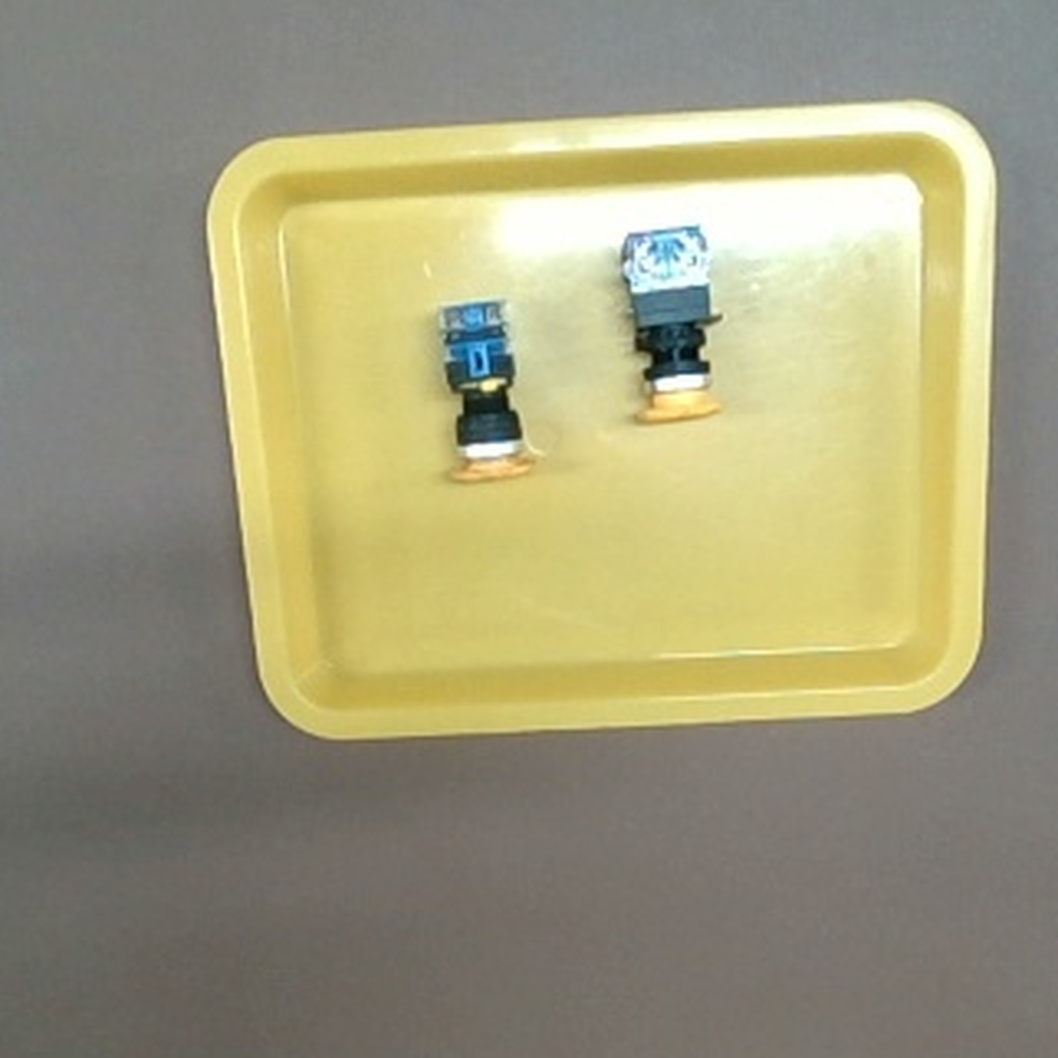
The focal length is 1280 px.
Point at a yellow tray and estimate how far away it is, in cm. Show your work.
Location: (763, 560)
Edge pixels: (236, 442), (987, 403)
Size in the image = √((987 − 236)² + (442 − 403)²) = 752 px
Actual size ≈ 33.1 cm
Distance = focal length × actual size ÷ size in the image = 1280 × 33.1 ÷ 752 = 56.3 cm
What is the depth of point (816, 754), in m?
0.618
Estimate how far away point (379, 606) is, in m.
0.606
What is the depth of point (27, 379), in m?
0.579
